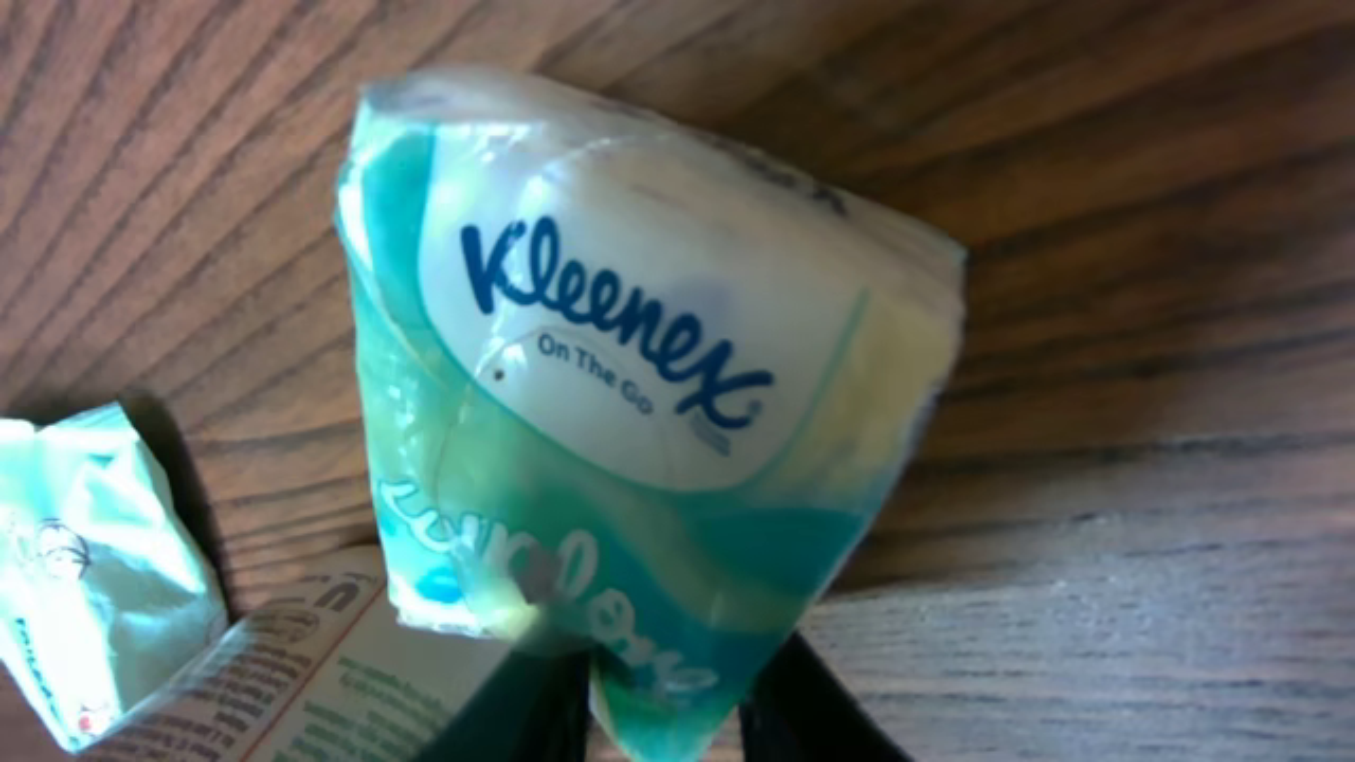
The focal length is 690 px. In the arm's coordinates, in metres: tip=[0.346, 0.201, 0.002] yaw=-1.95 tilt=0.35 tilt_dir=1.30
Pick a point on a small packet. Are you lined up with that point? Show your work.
Small packet: pixel (661, 320)
Where the gripper would land: (669, 630)
Offset right in the image ≈ 0.003 m
Offset up in the image ≈ 0.051 m
Image right, in the arm's axes = (cos(yaw), sin(yaw)) = (cos(-1.95), sin(-1.95)) = (-0.370, -0.929)
Image up, in the arm's axes = (-sin(yaw), cos(yaw)) = (0.929, -0.370)
Move = offset right × image right + offset up × image up = 0.003 × (-0.370, -0.929) + 0.051 × (0.929, -0.370) = (0.046, -0.022) m
Goal = tip + move = (0.346, 0.201) + (0.046, -0.022) = (0.392, 0.179) m
Distance to move = √(0.046² + (-0.022)²) = 0.051 m
Lined up (within 0.02 m)? 0.051 ≥ 0.02, so no
